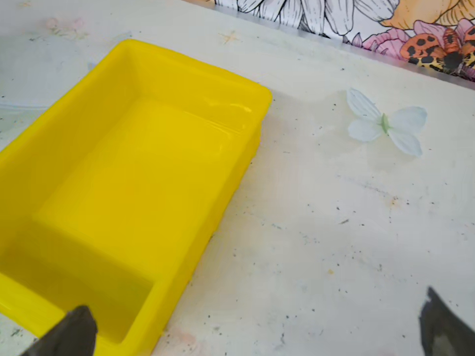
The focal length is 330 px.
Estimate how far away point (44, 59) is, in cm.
44.9
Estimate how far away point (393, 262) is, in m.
0.310
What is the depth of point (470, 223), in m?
0.339
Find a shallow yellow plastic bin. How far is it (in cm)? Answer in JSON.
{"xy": [85, 218], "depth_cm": 31.5}
